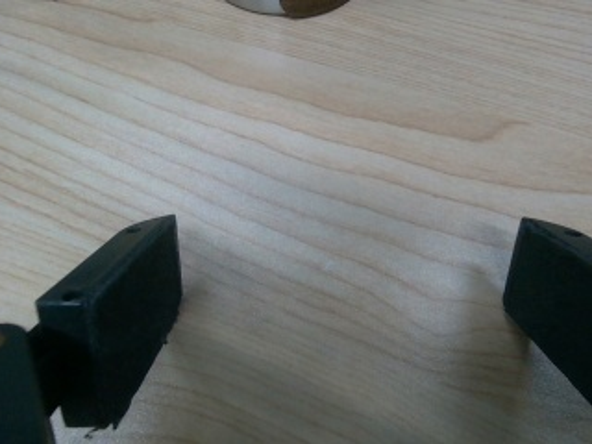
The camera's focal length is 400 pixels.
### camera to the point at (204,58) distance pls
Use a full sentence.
The point at (204,58) appears at a camera distance of 14.2 cm.

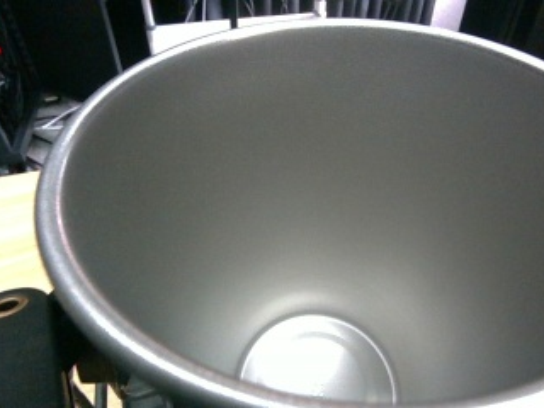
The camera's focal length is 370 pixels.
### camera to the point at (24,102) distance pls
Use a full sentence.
The point at (24,102) appears at a camera distance of 161.7 cm.

